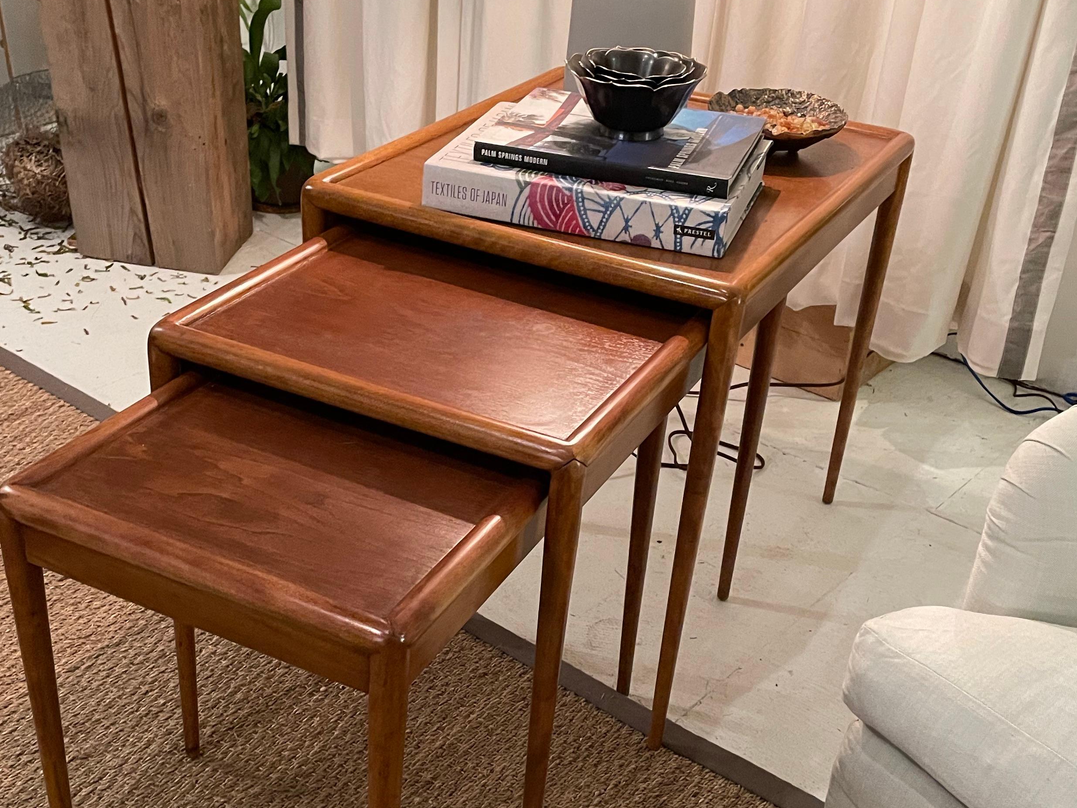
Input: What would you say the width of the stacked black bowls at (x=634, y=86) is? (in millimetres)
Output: 112 millimetres
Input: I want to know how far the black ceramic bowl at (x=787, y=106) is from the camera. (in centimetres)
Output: 231.8 centimetres
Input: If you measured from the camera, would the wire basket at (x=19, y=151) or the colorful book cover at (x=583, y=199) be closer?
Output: the colorful book cover
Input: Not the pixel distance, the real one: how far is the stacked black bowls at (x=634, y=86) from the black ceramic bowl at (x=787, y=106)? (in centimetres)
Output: 35.0 centimetres
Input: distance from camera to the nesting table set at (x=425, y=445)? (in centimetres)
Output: 194.4 centimetres
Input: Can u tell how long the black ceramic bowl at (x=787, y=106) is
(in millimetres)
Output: 151 millimetres
